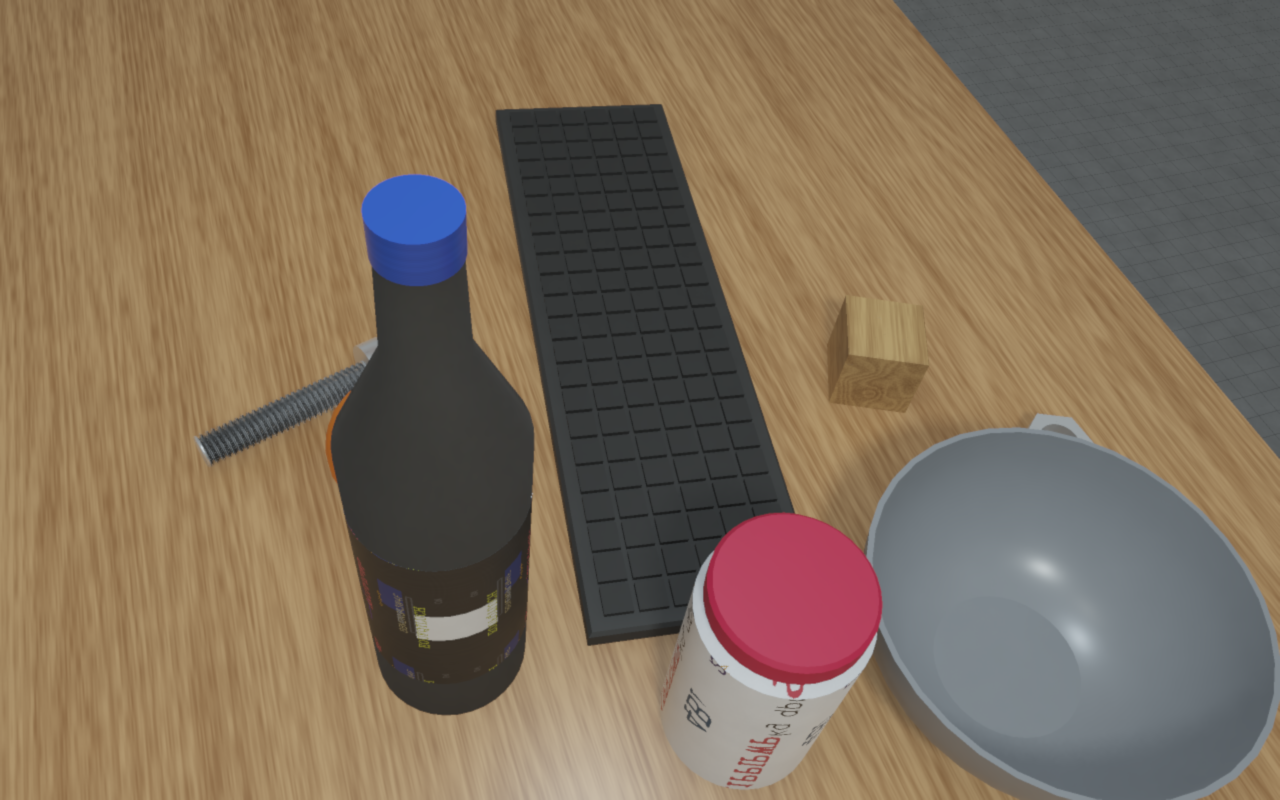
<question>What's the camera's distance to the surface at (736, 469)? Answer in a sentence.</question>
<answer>The depth at the surface at (736, 469) is 612 millimeters.</answer>
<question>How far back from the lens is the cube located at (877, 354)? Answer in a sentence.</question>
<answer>The z-distance from the camera to the cube located at (877, 354) is 631 millimeters.</answer>
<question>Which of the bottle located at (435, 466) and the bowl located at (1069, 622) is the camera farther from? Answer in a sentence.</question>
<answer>For the bottle located at (435, 466) versus the bowl located at (1069, 622), the deeper object is the bowl.</answer>
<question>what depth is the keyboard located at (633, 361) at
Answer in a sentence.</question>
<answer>From the lens, the keyboard located at (633, 361) is about 650 millimeters away.</answer>
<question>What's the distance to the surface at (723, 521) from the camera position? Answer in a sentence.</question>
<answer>The depth of the surface at (723, 521) is 586 millimeters.</answer>
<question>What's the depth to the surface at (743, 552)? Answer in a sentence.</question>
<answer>In this image, the depth of the surface at (743, 552) is roughly 432 millimeters.</answer>
